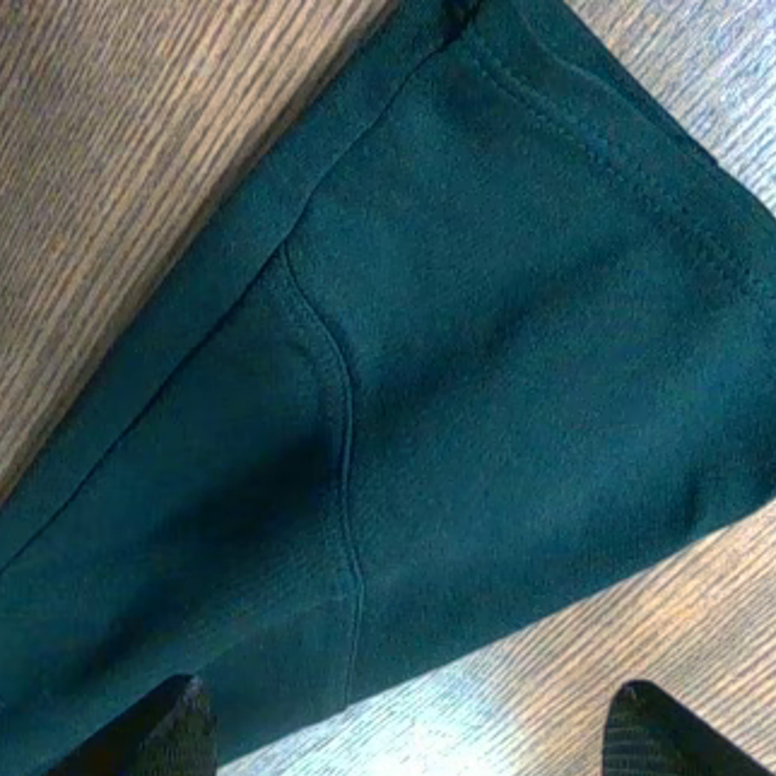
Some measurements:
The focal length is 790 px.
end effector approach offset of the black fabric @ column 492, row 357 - 8.9 centimetres
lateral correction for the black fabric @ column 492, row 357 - right
